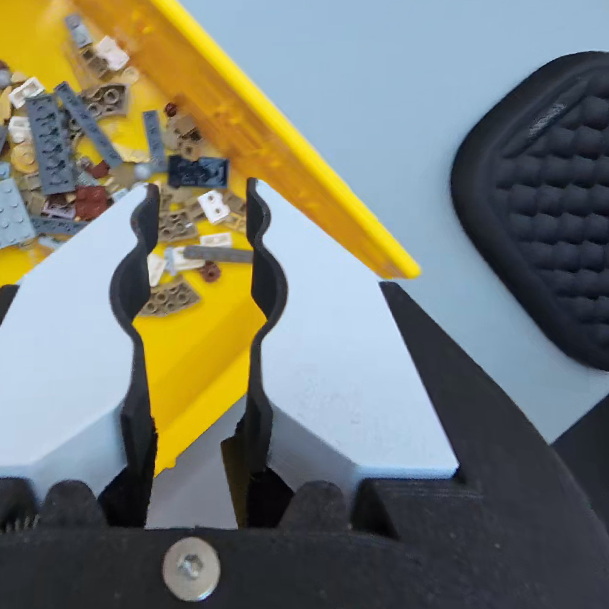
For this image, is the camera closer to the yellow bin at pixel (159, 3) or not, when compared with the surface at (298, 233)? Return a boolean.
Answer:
False
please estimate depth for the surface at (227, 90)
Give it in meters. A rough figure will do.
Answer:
0.16
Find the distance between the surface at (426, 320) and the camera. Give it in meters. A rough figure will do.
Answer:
0.09
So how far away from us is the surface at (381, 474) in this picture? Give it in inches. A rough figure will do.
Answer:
3
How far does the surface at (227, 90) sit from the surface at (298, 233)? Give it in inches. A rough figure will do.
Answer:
3
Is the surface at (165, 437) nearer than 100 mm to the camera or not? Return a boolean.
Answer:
False
